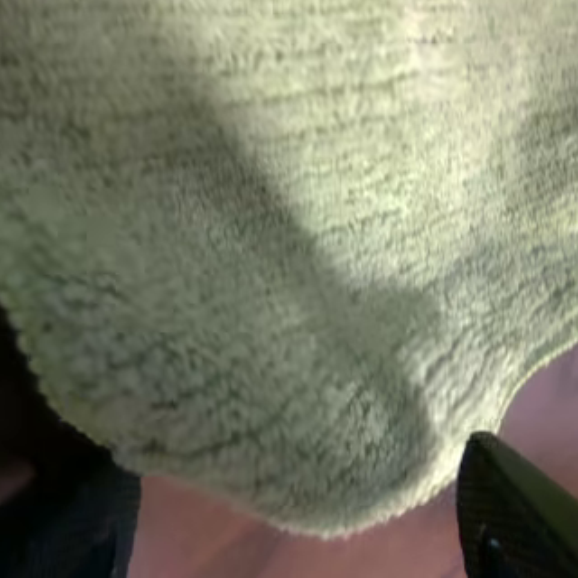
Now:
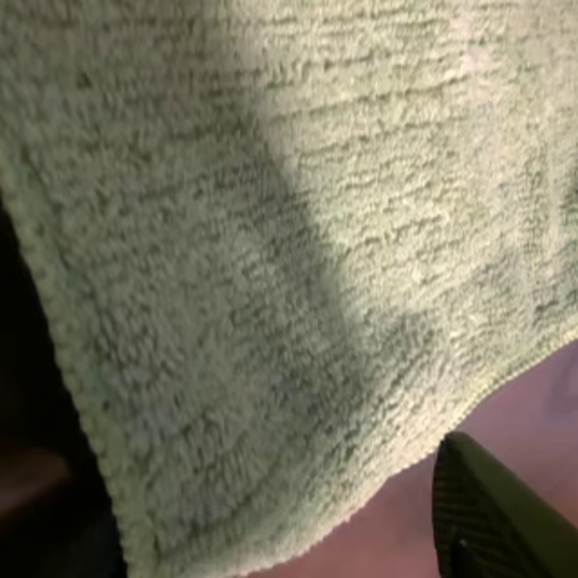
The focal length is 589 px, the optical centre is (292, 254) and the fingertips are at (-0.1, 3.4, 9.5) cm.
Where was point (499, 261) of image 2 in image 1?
[479, 253]
